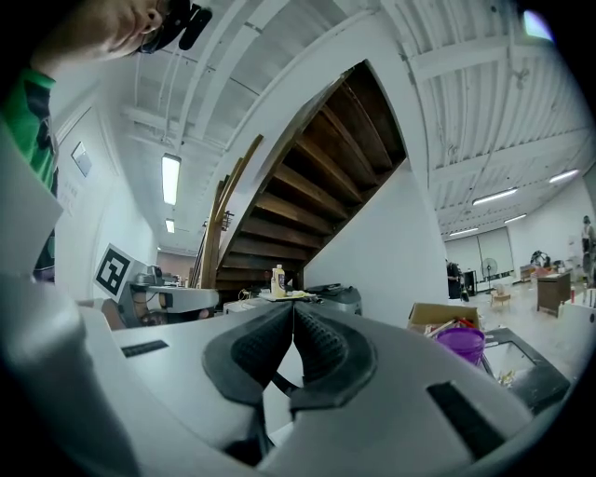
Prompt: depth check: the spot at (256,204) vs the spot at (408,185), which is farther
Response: The spot at (408,185)

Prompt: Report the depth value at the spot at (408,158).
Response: 1.24 m

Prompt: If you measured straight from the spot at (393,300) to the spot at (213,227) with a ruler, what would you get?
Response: 2.15 m

